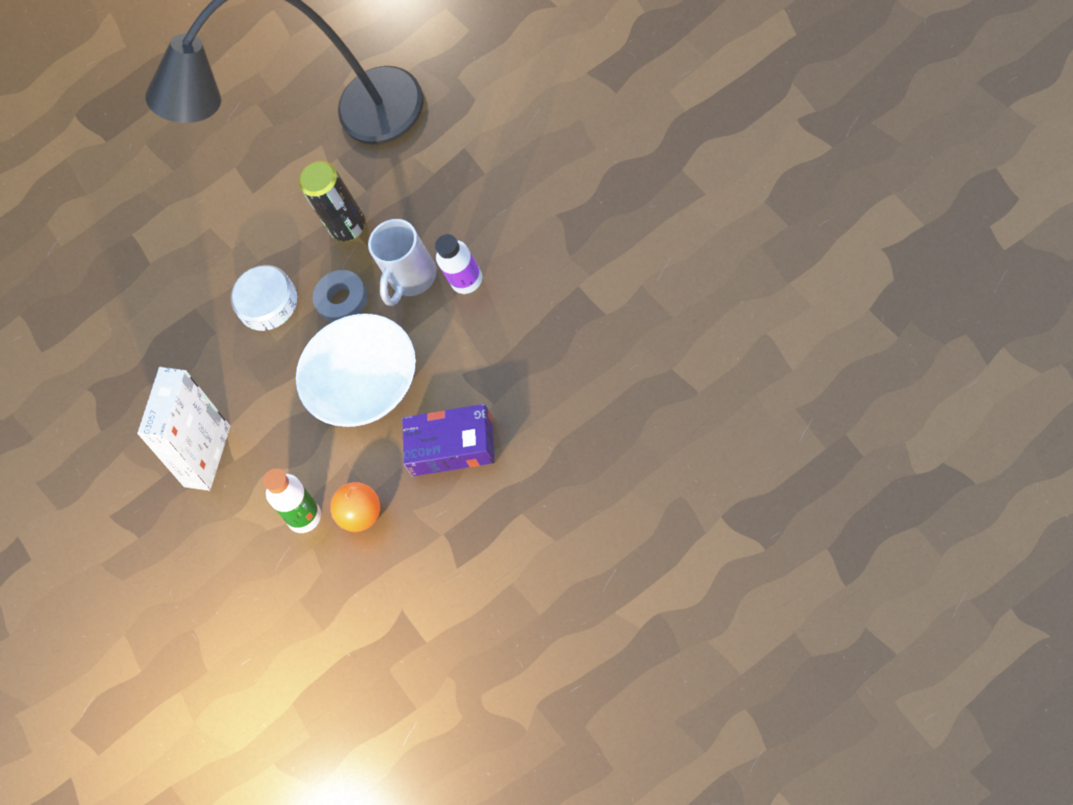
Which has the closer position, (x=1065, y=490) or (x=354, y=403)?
(x=1065, y=490)

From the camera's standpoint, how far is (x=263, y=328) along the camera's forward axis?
162.93 inches

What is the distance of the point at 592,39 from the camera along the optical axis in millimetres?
4217

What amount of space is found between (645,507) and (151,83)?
82.8 cm

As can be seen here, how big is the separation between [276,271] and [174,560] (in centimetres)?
41.6

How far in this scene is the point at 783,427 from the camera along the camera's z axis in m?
3.89

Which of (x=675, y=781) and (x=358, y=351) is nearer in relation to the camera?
(x=675, y=781)

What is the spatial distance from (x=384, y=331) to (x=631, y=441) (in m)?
0.38

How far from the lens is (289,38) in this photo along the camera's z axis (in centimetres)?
434.9

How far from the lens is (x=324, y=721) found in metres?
3.87

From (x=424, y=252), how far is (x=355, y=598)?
473 millimetres

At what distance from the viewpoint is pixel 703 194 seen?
4065mm

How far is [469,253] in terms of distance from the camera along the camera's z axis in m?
4.05

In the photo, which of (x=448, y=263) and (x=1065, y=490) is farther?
(x=448, y=263)

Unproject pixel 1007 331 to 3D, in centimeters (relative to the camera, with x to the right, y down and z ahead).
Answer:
(58.8, -8.9, 386.6)

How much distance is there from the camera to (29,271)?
4.29m

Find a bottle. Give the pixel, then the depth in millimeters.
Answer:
[458,264], 4030 millimeters

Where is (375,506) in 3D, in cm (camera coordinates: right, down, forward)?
(-20.6, 13.3, 394.5)

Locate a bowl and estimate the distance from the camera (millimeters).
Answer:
[355,370], 4080 millimeters
